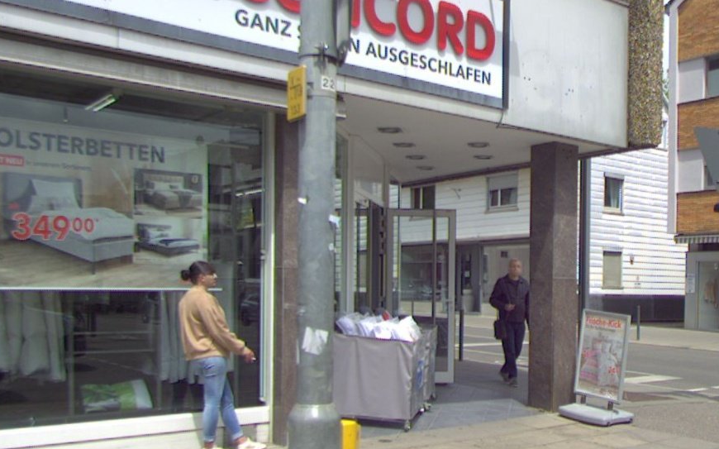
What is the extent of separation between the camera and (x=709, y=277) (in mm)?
25993

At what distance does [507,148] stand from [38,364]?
17.8 feet

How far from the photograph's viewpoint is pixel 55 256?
6.39m

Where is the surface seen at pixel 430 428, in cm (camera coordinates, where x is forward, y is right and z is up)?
(756, 68, -184)

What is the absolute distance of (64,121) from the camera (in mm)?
6792

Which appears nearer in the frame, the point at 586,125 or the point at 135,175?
the point at 135,175

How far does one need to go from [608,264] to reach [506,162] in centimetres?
2153

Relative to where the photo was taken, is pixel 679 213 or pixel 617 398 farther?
pixel 679 213

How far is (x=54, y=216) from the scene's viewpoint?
643cm

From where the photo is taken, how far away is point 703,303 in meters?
25.8

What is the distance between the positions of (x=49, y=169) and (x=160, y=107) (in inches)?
85.2

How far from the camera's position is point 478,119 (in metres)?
8.16

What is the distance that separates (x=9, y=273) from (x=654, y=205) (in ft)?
97.4

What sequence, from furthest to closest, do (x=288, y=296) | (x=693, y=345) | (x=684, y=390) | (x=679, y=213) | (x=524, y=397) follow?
(x=679, y=213)
(x=693, y=345)
(x=684, y=390)
(x=524, y=397)
(x=288, y=296)

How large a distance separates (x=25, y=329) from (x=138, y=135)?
183 centimetres

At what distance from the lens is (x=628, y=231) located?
3123cm

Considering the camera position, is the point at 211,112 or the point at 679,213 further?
the point at 679,213

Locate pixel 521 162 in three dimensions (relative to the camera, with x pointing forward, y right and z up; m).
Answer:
(10.59, 2.11, 0.77)

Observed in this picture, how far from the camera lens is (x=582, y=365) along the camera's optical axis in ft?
28.2

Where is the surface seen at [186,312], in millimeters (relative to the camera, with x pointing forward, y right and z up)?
(6565, -1316, -664)

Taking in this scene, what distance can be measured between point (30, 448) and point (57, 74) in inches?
100

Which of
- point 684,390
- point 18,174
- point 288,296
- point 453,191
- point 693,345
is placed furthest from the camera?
point 453,191

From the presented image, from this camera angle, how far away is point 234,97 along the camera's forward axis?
6634mm
